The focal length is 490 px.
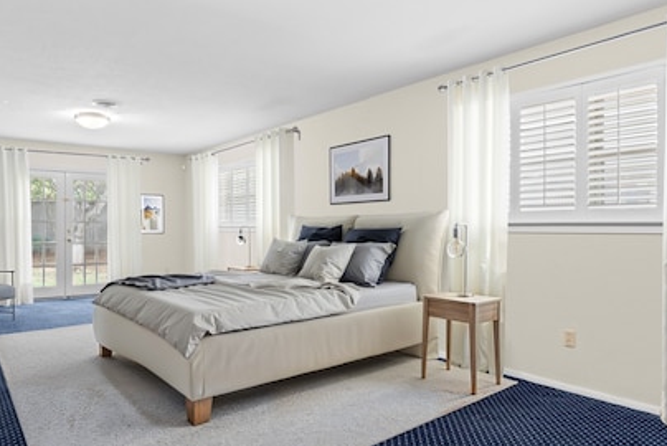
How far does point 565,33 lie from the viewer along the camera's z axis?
3490mm

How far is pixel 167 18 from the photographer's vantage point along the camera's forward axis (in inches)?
119

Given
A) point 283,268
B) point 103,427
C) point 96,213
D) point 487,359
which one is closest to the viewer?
point 103,427

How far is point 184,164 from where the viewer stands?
325 inches

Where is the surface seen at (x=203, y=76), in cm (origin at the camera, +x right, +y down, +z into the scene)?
(-113, -125, 418)

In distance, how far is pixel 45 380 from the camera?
3.27m

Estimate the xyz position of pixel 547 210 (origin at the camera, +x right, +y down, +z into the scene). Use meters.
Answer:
(1.50, -0.08, 3.65)

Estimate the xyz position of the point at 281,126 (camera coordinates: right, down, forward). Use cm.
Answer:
(-66, -118, 604)

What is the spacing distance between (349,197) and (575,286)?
7.74ft

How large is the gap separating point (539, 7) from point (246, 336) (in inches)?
102

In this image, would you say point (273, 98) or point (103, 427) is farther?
point (273, 98)

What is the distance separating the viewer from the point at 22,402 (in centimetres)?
285

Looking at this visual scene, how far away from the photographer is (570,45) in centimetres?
352

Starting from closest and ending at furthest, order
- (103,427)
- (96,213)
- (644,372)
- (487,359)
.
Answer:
(103,427)
(644,372)
(487,359)
(96,213)

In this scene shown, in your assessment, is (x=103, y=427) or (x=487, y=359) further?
(x=487, y=359)

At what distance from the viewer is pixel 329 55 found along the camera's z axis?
12.3 feet

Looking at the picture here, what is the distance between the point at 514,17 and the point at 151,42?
94.1 inches

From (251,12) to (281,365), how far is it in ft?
7.14

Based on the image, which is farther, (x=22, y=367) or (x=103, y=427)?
(x=22, y=367)

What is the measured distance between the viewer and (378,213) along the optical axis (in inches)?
189

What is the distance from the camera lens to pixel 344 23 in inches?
126

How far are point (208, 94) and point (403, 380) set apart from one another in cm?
316

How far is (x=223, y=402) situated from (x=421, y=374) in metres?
1.47
